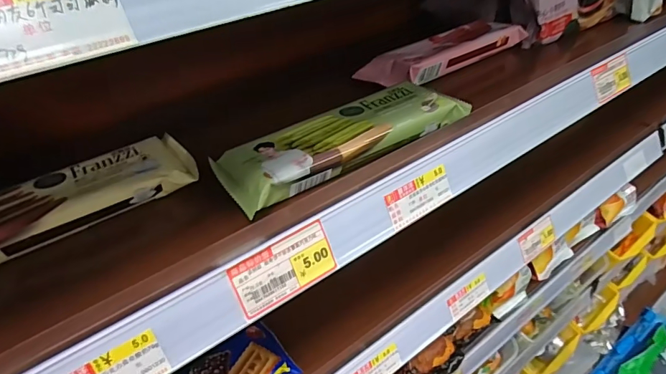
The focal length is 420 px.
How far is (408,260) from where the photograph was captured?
525 mm

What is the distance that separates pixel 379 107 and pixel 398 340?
246 mm

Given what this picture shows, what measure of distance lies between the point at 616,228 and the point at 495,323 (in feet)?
1.13

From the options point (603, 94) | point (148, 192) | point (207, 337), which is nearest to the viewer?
point (207, 337)

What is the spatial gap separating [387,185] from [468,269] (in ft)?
0.77

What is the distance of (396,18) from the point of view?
22.12 inches

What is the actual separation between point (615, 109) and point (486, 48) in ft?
1.21

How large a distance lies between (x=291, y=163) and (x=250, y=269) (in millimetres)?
76

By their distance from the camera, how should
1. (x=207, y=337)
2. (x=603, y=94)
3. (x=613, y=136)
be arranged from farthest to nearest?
(x=613, y=136)
(x=603, y=94)
(x=207, y=337)

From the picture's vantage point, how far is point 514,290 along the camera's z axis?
62.4cm

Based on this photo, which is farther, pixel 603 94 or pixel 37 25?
pixel 603 94

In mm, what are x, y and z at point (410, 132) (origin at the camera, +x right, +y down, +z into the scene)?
(61, -44, 337)

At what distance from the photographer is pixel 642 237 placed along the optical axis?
0.96 m

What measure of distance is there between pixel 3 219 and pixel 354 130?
0.802ft

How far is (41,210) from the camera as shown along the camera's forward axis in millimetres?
280

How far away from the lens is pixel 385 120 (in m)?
0.33

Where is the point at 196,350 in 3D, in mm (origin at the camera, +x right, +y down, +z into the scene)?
(-81, 97, 251)

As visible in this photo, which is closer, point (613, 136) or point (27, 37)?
point (27, 37)

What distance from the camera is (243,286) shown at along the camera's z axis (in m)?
0.26

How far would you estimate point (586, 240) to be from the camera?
72.3cm

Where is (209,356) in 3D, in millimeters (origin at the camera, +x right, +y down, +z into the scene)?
(-118, 161, 403)

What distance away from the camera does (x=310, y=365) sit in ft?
1.36

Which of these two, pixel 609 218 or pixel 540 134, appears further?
pixel 609 218
